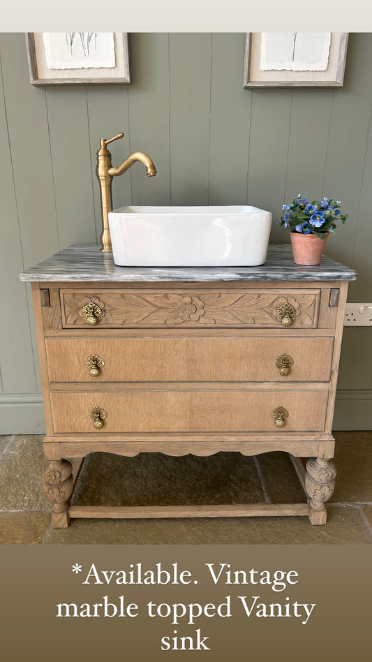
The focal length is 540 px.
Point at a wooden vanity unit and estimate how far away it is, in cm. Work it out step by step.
Position in the image: (188, 368)
Opposite edges: (40, 362), (336, 371)
Size in the image = sqrt((336 - 40)**2 + (371 - 362)**2) = 296 px
Real size ~ 84.7 cm
Depth = focal length * real size / size in the image = 540 * 84.7 / 296 = 154.5 cm
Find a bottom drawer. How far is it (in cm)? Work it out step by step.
Position in the image: (188, 411)
Opposite edges: (52, 411), (324, 411)
Size in the image = 324 - 52 = 272 px
Real size ~ 80.2 cm
Depth = focal length * real size / size in the image = 540 * 80.2 / 272 = 159.2 cm
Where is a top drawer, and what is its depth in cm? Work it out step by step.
Position in the image: (190, 309)
Opposite edges: (62, 309), (317, 309)
Size in the image = 317 - 62 = 255 px
Real size ~ 70.7 cm
Depth = focal length * real size / size in the image = 540 * 70.7 / 255 = 149.7 cm
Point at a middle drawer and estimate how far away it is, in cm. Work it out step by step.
Position in the image: (190, 358)
Opposite edges: (47, 360), (330, 358)
Size in the image = sqrt((330 - 47)**2 + (360 - 358)**2) = 283 px
Real size ~ 80.6 cm
Depth = focal length * real size / size in the image = 540 * 80.6 / 283 = 153.8 cm
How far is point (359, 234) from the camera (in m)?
2.02
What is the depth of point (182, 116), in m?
1.87
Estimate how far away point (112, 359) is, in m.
1.53
